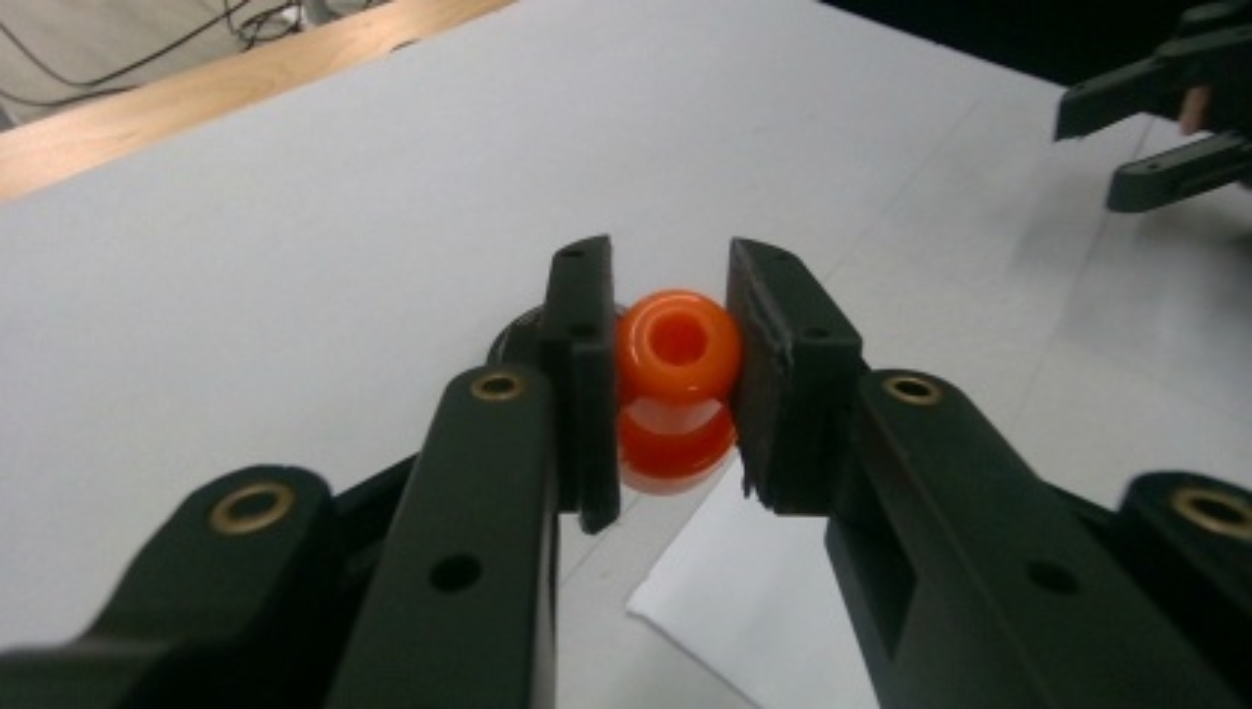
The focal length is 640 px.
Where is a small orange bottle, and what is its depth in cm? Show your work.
Pixel: (680, 350)
Endpoints: (679, 290), (679, 488)
Apparent span = 488 - 290 = 198 px
Actual span: about 3.3 cm
Depth = focal length * actual span / apparent span = 640 * 3.3 / 198 = 10.7 cm
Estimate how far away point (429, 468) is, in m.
0.063
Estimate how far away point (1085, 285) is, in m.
0.298
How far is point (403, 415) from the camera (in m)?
0.223
